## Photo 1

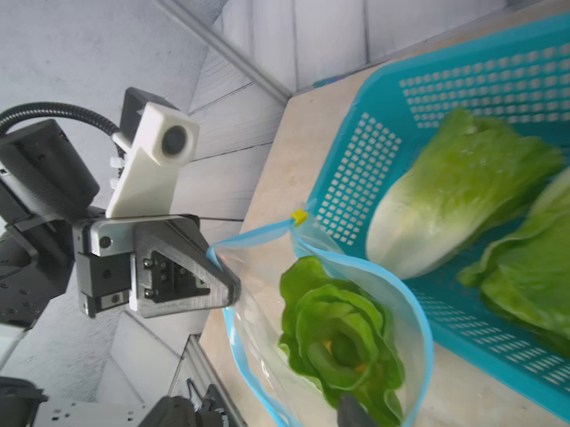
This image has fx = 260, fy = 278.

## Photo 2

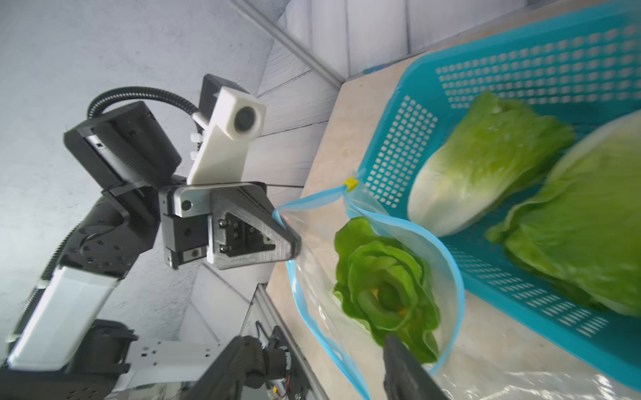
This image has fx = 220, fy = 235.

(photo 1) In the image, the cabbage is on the right.
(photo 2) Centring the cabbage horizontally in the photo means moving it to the left.
